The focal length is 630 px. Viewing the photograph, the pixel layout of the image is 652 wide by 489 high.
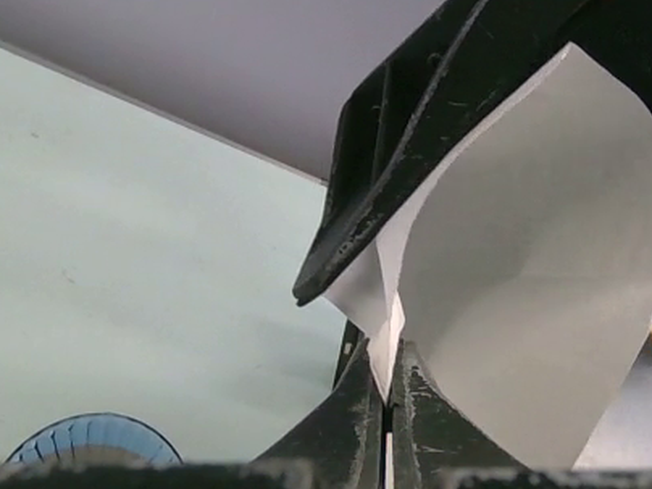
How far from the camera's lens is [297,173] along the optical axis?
826 millimetres

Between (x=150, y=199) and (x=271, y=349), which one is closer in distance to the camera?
(x=271, y=349)

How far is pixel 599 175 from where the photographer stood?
5.99 inches

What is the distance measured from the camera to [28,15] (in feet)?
2.654

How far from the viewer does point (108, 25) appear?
2.612 feet

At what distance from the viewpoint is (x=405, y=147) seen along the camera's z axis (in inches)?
6.40

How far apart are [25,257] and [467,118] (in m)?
0.560

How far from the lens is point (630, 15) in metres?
0.156

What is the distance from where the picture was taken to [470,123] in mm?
161

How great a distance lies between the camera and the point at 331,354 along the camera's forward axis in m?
0.676

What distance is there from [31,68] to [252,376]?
1.460 feet

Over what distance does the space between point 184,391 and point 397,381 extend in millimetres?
514

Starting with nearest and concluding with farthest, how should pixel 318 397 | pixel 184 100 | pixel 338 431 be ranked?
pixel 338 431, pixel 318 397, pixel 184 100

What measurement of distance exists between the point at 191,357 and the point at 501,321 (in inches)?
19.38

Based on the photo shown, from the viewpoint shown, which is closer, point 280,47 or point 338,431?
point 338,431

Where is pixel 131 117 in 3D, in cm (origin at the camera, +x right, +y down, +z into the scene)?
(-22.6, -14.9, 77.8)

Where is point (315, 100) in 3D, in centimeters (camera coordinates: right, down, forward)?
(-1.1, -18.1, 81.3)

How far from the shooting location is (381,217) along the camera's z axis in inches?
6.50

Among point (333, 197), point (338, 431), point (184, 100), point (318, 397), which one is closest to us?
point (338, 431)

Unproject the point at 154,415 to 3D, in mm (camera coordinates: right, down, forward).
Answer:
(-151, 152, 570)

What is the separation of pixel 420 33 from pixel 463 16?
18mm

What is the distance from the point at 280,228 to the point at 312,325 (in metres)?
0.133

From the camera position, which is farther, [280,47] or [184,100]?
[184,100]
